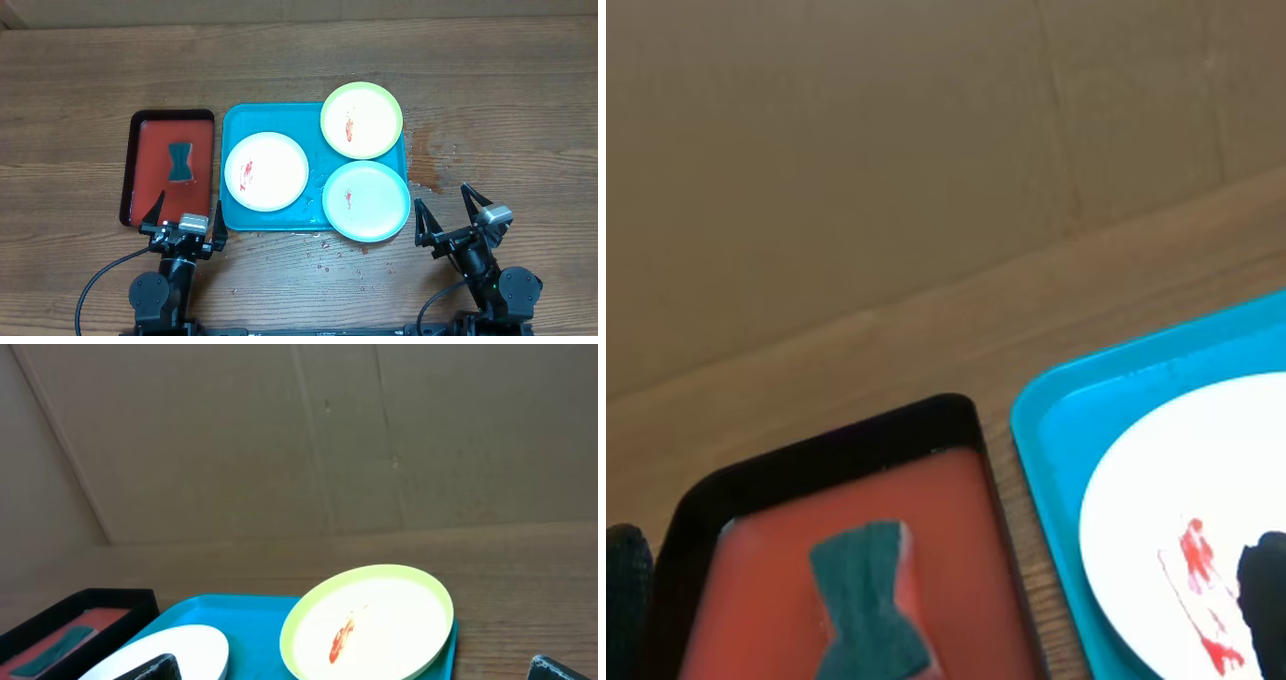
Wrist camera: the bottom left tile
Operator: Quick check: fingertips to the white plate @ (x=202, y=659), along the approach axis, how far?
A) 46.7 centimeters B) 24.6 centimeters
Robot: B) 24.6 centimeters
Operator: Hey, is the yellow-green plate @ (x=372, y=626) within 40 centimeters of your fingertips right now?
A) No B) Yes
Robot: B) Yes
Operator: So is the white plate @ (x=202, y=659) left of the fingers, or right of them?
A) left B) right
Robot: A) left
